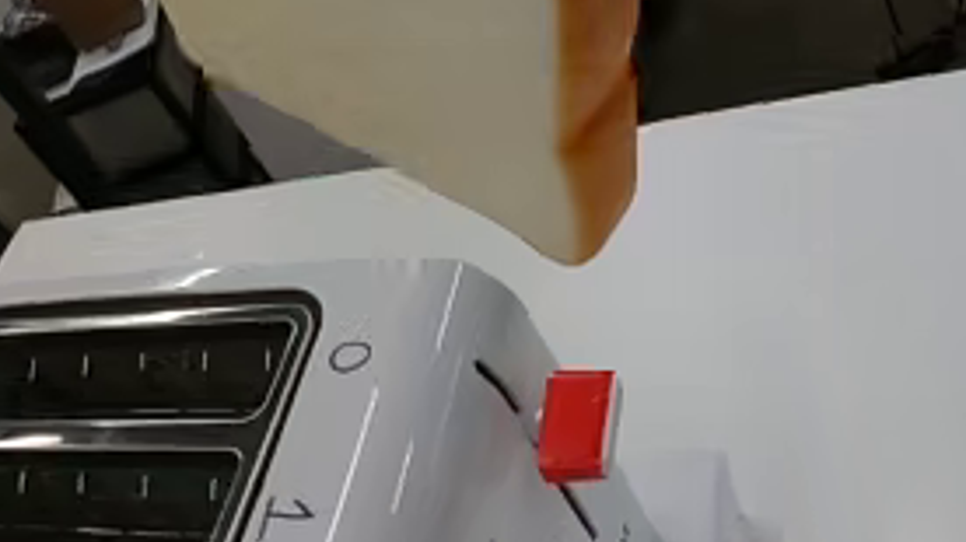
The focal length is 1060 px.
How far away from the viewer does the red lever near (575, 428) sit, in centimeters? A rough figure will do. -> Close to 31 centimeters.
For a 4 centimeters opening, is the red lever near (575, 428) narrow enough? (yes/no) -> Yes
